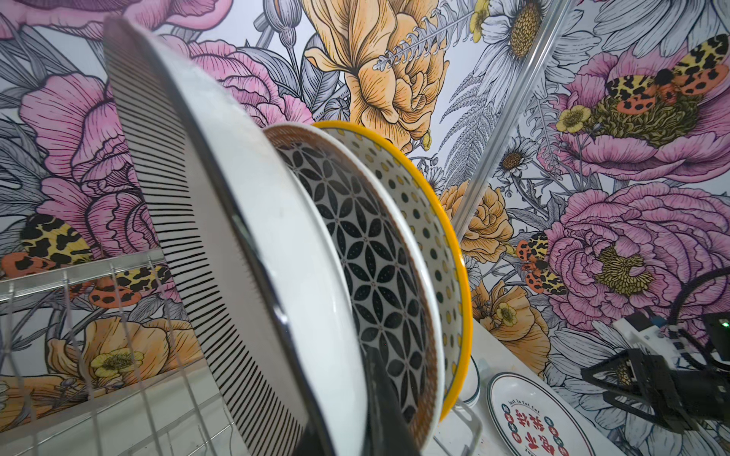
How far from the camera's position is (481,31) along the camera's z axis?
0.526 metres

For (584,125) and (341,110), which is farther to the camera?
(584,125)

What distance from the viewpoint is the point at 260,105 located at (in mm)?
351

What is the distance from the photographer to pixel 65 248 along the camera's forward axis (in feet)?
0.982

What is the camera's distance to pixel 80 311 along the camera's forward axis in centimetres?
33.9

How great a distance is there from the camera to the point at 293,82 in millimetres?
362

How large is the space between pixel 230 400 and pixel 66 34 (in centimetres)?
32.6

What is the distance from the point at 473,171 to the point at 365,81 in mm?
490

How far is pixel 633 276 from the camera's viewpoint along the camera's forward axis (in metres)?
0.560

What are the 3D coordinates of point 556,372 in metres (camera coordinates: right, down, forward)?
(0.536, 0.381, 0.685)

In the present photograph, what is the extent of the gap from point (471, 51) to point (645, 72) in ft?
1.151

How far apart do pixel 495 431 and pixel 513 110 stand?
0.713m

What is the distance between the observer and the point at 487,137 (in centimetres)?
72.8

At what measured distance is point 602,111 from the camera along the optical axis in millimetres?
574

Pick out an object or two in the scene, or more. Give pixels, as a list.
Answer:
- striped plate (205,244)

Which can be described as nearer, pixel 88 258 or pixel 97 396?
pixel 88 258

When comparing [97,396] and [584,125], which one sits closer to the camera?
[97,396]

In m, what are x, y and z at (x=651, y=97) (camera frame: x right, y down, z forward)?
(0.596, -0.230, 0.518)
